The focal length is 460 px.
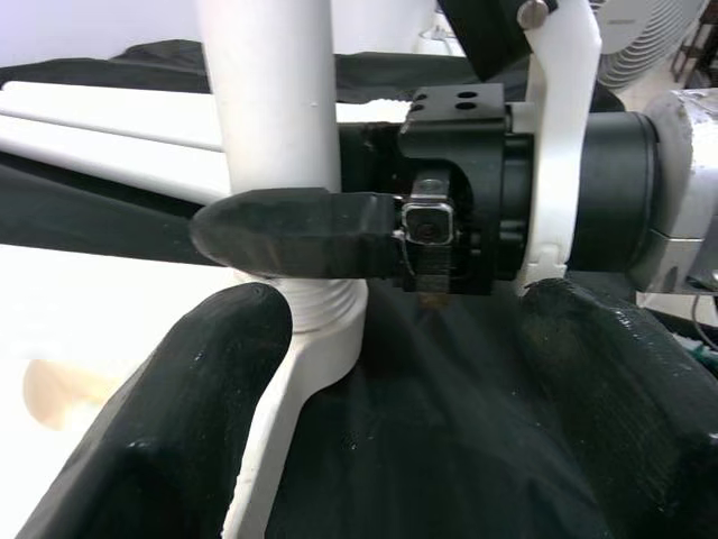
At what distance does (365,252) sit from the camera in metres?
0.114

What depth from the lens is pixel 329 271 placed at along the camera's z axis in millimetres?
120

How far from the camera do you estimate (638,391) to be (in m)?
0.063

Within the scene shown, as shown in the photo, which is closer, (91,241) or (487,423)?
(487,423)

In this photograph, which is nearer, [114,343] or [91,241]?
[114,343]

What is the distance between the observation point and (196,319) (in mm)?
76

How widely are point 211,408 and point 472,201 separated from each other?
0.084 m

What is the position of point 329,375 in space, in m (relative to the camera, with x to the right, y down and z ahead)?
(-0.013, 0.040, 0.169)

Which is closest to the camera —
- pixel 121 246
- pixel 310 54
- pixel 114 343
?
pixel 310 54

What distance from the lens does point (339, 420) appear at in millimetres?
157

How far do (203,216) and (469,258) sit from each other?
0.077m

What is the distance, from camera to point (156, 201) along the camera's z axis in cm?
26.4

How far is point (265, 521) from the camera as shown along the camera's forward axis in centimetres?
13.1

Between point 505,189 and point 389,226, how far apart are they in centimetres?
3.3

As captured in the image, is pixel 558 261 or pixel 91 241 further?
pixel 91 241

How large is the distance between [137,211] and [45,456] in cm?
15.2

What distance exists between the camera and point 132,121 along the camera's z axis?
314mm

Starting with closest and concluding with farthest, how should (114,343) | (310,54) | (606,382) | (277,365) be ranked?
(606,382) → (277,365) → (310,54) → (114,343)

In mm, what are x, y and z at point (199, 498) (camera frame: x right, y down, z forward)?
(-22, 30, 60)

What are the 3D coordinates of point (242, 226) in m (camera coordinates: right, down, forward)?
(-0.033, -0.011, 0.124)

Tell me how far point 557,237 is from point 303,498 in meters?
0.104

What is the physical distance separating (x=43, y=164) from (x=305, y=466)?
0.286 metres

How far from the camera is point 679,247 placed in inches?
4.55
